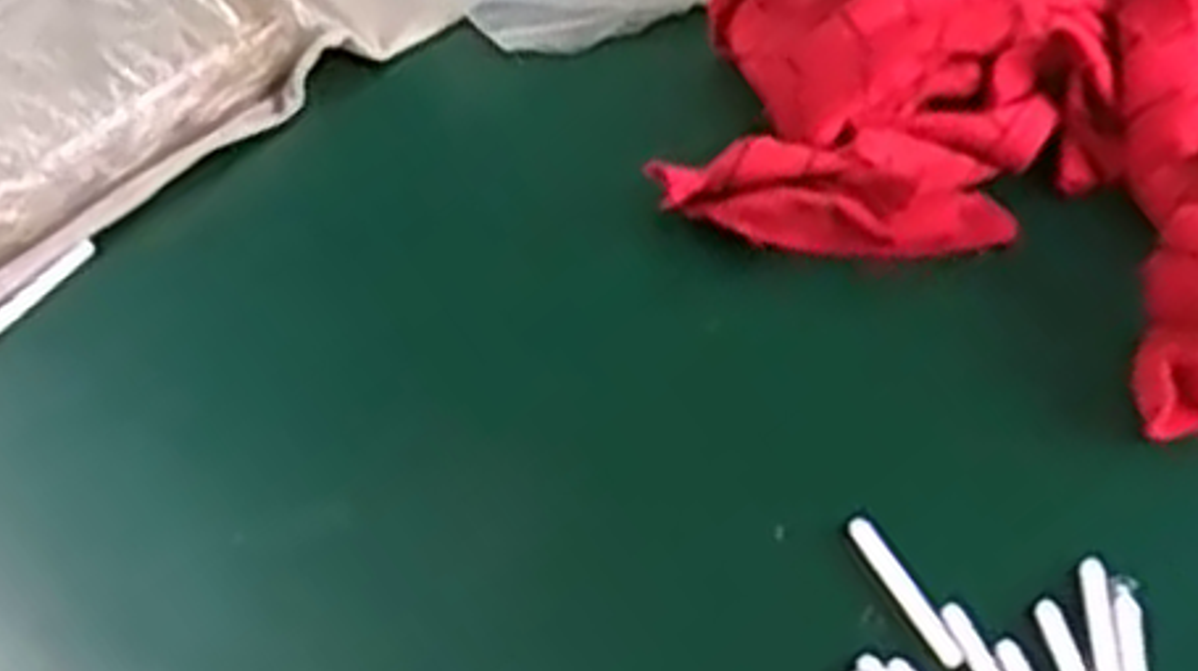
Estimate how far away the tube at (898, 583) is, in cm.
52.1
